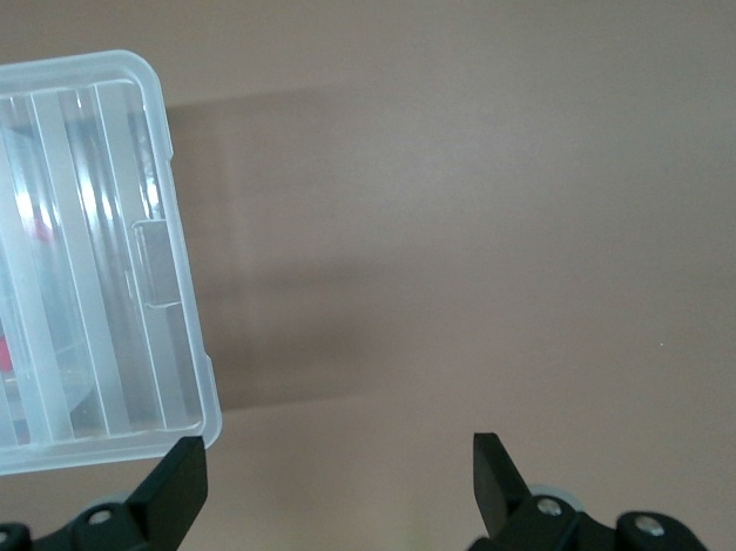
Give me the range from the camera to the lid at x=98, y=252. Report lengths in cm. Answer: I'd say 48.6 cm.
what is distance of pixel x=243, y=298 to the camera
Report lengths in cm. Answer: Its depth is about 63.1 cm.
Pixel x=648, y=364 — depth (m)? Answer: 0.634 m, roughly.
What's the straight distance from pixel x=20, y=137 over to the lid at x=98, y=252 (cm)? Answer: Estimated: 13.9 cm.
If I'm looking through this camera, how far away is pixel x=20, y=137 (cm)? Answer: Approximately 47.0 cm.
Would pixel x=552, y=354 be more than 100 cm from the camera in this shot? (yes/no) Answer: No
